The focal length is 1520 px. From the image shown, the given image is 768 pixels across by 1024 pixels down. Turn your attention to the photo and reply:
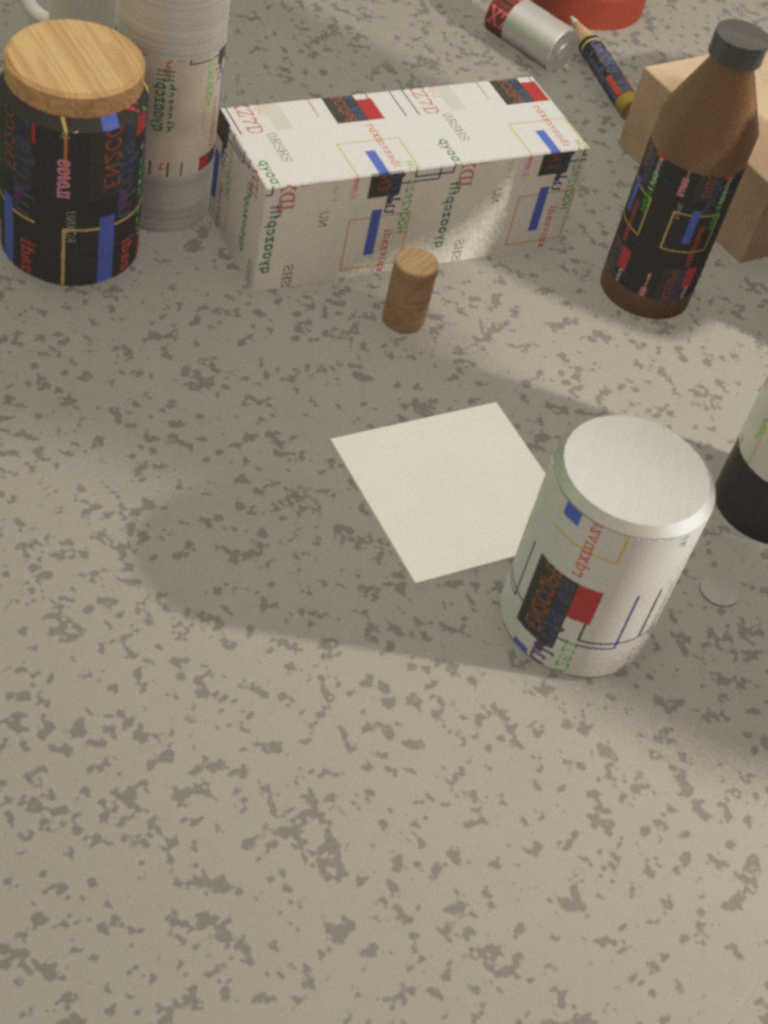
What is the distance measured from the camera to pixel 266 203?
825 millimetres

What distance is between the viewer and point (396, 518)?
0.771m

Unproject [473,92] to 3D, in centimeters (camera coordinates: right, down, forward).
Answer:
(5.4, -25.2, 91.5)

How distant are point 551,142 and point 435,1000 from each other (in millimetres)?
508

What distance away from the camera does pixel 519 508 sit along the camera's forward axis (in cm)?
79.1

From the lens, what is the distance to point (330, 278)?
88.8 cm

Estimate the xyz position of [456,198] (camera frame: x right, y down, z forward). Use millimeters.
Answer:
(42, -182, 882)

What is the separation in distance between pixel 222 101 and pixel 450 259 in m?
0.199

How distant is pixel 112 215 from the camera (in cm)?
81.6

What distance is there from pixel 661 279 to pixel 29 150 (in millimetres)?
367

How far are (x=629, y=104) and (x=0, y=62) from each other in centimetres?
42.2

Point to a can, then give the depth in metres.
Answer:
[605,544], 0.654 metres

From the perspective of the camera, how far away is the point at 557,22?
106.9cm

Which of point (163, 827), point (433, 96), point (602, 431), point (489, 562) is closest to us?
point (163, 827)

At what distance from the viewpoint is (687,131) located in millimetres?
829

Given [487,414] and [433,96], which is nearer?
[487,414]

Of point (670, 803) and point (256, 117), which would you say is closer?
point (670, 803)

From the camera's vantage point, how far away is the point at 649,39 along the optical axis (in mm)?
1141

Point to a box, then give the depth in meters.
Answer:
(391, 179), 0.850 meters
